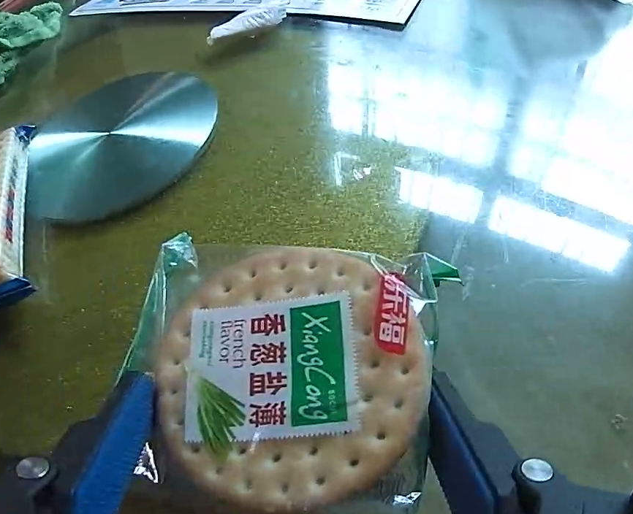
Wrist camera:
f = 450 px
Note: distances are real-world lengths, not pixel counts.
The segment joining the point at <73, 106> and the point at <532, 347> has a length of 27 centimetres.
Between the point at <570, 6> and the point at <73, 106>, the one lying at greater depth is the point at <570, 6>.
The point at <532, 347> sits 15 centimetres from the camera.
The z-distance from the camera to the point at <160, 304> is 12 centimetres.
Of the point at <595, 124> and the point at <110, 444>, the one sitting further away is the point at <595, 124>.
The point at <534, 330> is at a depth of 15 centimetres.
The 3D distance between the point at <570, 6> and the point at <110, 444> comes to 41 centimetres.
